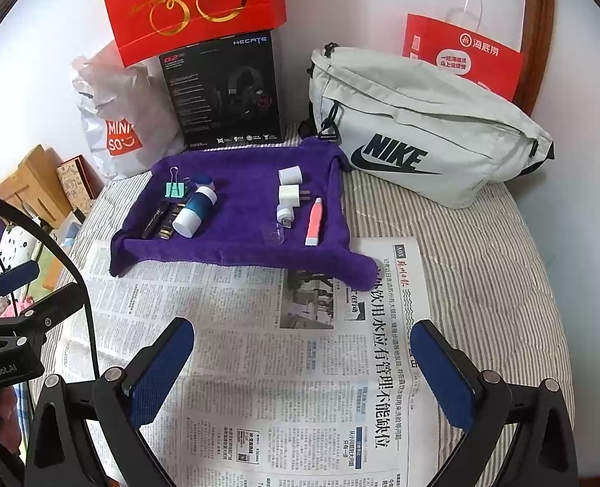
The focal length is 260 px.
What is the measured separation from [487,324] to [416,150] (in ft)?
0.839

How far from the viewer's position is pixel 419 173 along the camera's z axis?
339 mm

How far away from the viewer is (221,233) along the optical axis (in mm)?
350

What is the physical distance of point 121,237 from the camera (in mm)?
315

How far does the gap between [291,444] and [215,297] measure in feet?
0.637

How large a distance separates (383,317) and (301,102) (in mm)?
463

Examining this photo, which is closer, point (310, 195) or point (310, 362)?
point (310, 362)

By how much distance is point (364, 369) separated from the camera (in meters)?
0.233

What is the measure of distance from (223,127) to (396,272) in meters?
0.414

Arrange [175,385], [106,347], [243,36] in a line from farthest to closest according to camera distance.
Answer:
[243,36] > [106,347] > [175,385]

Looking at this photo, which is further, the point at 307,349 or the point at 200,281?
the point at 200,281

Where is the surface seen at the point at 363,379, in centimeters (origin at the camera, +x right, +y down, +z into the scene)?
(6.3, 13.7, 22.4)

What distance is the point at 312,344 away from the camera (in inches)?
10.18

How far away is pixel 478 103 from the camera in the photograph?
0.854ft

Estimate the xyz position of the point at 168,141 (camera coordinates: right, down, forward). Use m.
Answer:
(-0.279, -0.218, 0.457)

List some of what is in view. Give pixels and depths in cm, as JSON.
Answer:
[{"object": "pink-white pen", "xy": [313, 220], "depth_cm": 34.0}, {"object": "blue-white bottle", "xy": [195, 211], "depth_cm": 34.0}, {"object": "white plug", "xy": [290, 194], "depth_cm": 35.2}, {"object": "purple towel", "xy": [243, 223], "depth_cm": 36.0}]

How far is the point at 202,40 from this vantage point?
0.298 metres

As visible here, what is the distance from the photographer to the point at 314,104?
373mm
